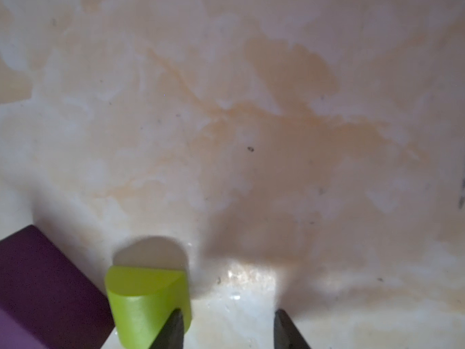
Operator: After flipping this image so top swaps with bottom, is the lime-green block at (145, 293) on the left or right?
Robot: left
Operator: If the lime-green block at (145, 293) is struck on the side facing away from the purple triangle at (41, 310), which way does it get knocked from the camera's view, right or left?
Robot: left
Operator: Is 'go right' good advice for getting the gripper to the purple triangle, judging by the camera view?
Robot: no
